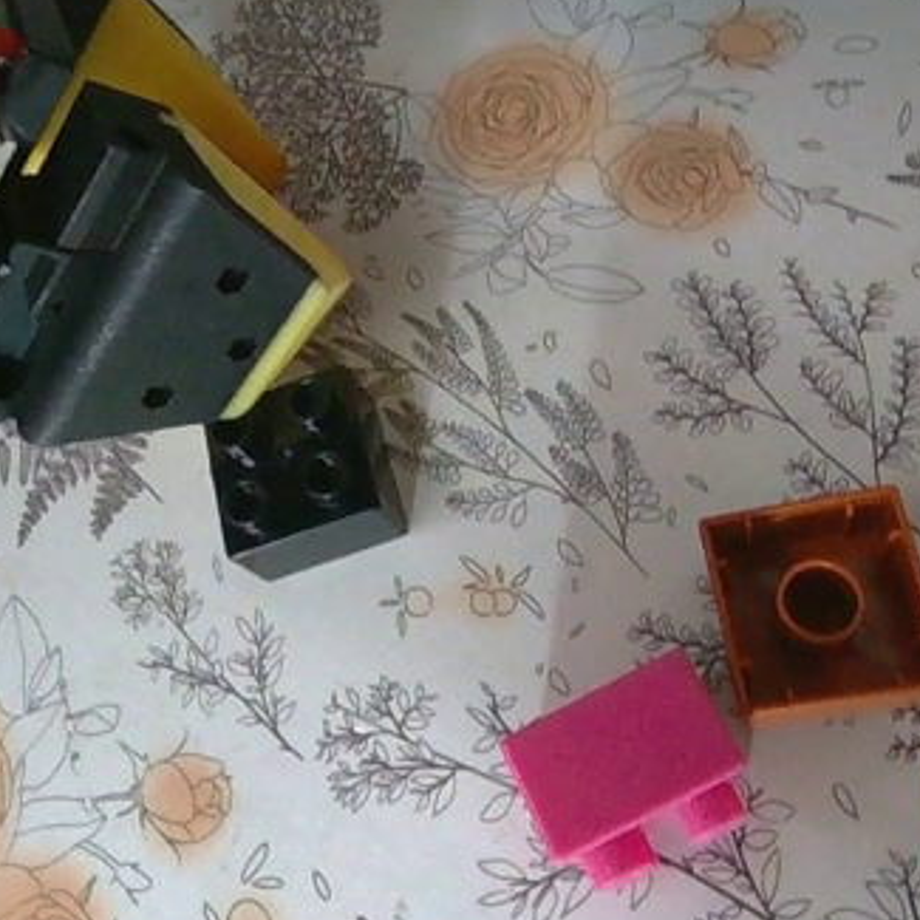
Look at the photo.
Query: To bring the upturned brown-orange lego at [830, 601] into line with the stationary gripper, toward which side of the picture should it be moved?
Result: Left
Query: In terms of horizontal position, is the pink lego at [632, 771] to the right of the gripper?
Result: Yes
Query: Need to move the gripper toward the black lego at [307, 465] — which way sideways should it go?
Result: Left
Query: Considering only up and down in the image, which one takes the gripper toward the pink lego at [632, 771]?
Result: Down
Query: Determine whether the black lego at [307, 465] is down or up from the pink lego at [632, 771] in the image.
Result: Up
